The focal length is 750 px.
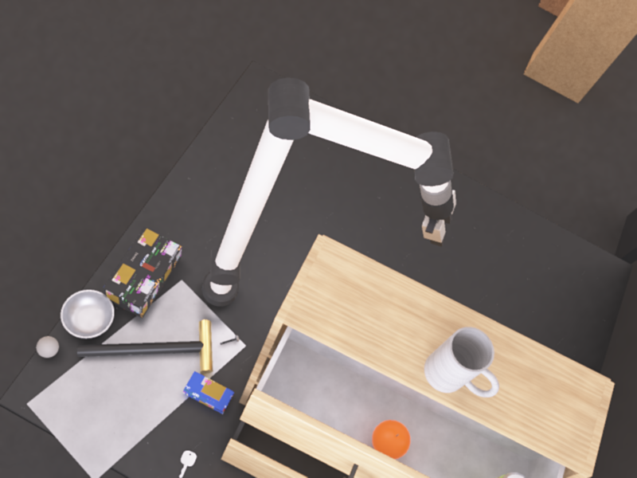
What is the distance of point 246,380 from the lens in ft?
5.22

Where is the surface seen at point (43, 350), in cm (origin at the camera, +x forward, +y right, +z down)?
(149.6, -55.2, 22.3)

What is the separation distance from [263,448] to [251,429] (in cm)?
4.8

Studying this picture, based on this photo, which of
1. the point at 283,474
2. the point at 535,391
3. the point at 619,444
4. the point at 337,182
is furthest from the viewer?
the point at 337,182

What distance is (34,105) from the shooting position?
247.4 cm

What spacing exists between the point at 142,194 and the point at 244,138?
2.226 ft

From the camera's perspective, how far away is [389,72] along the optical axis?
9.343 feet

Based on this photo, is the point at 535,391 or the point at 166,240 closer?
the point at 535,391

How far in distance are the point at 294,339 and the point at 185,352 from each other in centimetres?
39.2

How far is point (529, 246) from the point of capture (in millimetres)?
1889

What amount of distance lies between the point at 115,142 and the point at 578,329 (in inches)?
61.45

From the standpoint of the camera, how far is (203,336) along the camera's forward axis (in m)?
1.59

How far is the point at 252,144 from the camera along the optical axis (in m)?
1.86

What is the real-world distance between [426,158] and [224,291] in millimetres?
632

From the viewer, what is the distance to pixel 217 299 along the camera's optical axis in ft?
5.32

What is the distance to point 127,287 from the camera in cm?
156.1

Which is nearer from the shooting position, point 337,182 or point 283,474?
point 283,474

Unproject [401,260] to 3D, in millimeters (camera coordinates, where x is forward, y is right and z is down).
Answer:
(1796, 200, 53)

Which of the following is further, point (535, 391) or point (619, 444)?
point (619, 444)

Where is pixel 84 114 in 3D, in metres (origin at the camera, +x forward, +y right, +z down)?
(2.497, -0.782, -0.417)

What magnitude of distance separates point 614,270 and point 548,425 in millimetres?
909

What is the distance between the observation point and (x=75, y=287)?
222.9 centimetres

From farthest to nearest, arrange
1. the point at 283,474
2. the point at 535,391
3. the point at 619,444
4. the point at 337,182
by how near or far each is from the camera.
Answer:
1. the point at 337,182
2. the point at 619,444
3. the point at 283,474
4. the point at 535,391
